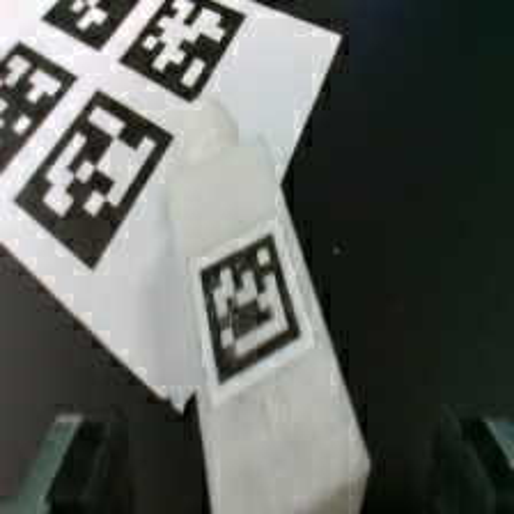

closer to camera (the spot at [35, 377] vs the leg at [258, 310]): the leg at [258, 310]
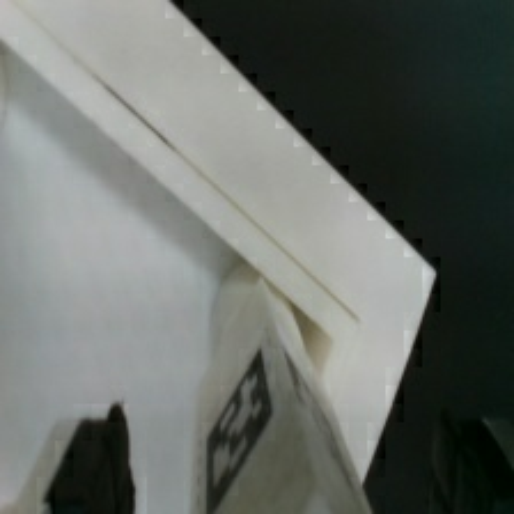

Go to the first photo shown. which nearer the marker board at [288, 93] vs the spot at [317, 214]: the spot at [317, 214]
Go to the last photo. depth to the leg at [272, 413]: 77 millimetres
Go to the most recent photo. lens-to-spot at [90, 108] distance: 105 millimetres
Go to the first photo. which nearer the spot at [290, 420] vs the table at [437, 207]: the spot at [290, 420]
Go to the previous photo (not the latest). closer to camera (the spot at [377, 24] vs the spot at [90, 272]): the spot at [90, 272]
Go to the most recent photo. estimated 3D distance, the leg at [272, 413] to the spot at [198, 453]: 30 millimetres
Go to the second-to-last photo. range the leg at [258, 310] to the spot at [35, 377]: 81 millimetres
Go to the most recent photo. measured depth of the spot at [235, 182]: 113 millimetres
